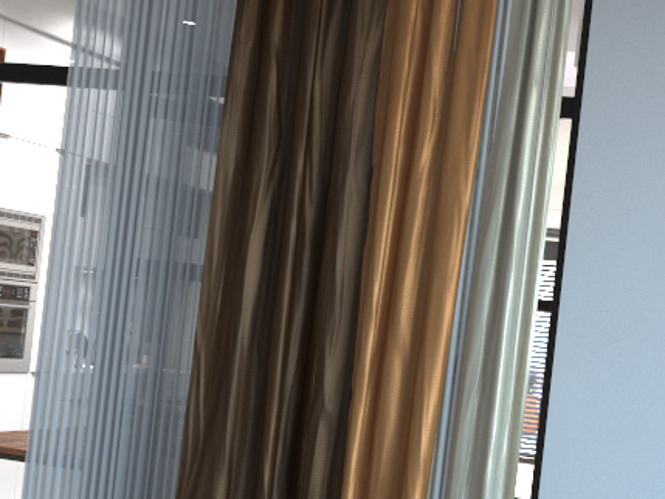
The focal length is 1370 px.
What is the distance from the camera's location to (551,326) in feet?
11.4

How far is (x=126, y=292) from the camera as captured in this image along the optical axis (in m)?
3.65

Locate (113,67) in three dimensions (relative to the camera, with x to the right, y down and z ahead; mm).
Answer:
(-561, -471, 3726)

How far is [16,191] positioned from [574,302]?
6127mm

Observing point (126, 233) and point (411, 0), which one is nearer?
point (411, 0)

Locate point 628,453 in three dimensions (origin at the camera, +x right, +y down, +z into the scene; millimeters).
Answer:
(692, 477, 3152)

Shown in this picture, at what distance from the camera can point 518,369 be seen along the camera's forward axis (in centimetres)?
322

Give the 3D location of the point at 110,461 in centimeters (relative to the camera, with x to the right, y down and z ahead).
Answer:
(-57, 55, 362)

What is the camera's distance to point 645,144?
10.5 ft

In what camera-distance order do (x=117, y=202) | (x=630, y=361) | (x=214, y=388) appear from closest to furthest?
(x=630, y=361)
(x=214, y=388)
(x=117, y=202)

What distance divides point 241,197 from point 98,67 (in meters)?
0.62

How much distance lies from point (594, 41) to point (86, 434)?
1.65m

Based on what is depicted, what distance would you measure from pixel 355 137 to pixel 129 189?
2.18 feet

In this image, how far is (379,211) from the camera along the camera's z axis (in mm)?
3306

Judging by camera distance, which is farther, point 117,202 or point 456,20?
point 117,202

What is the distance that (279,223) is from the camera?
3.43 meters

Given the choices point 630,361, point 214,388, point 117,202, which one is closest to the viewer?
point 630,361

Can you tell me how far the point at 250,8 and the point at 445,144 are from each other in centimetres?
60

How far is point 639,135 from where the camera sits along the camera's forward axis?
3209 mm

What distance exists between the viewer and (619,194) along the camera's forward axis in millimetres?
3216

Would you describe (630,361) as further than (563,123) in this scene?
No

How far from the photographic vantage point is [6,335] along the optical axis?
9.26 meters

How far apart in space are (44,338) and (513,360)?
50.4 inches
